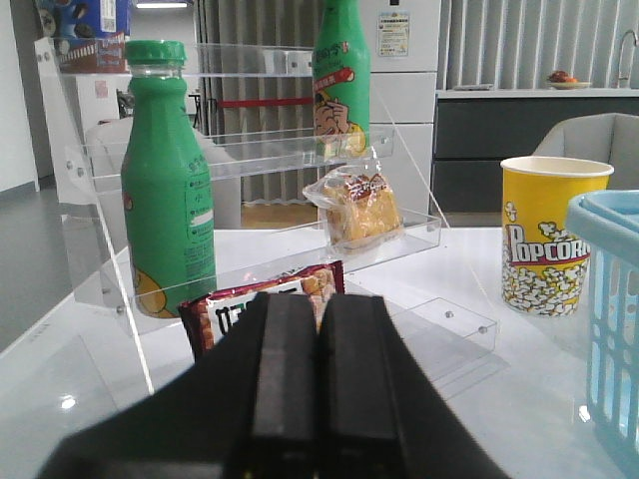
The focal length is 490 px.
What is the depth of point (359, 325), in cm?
10.0
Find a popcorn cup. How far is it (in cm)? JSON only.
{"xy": [544, 264], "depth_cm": 56.8}
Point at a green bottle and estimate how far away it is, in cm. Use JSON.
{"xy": [167, 199], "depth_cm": 35.8}
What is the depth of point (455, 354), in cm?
51.4
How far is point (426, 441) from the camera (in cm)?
7.0
